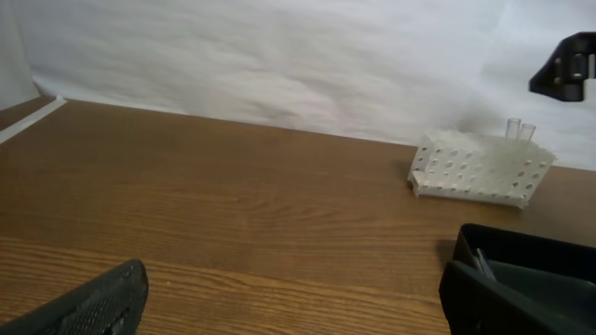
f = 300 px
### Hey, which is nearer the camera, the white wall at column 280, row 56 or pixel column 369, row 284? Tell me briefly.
It's pixel column 369, row 284.

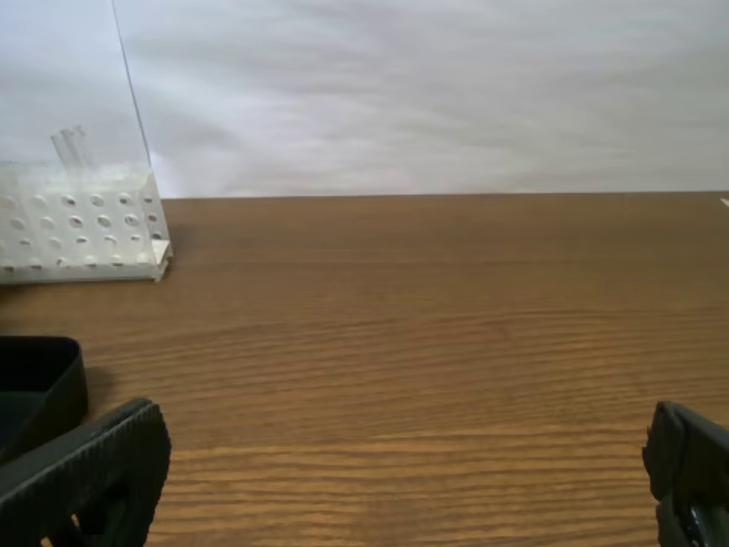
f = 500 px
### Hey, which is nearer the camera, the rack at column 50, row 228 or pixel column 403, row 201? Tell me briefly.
It's the rack at column 50, row 228.

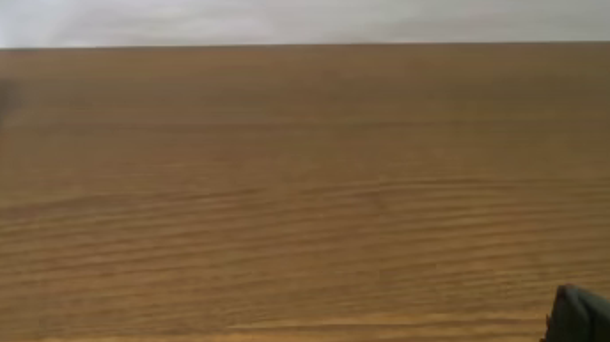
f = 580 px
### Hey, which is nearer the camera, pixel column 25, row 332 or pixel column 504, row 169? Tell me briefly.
It's pixel column 25, row 332.

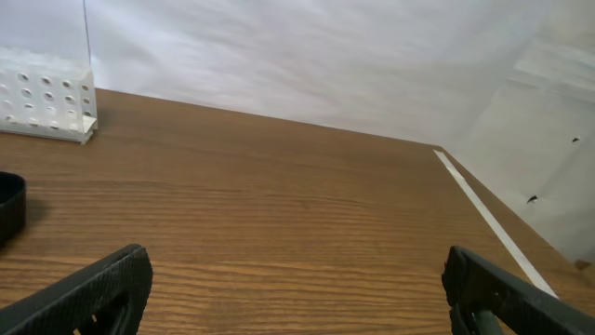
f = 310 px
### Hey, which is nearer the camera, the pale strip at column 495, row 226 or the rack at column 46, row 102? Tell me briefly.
It's the rack.

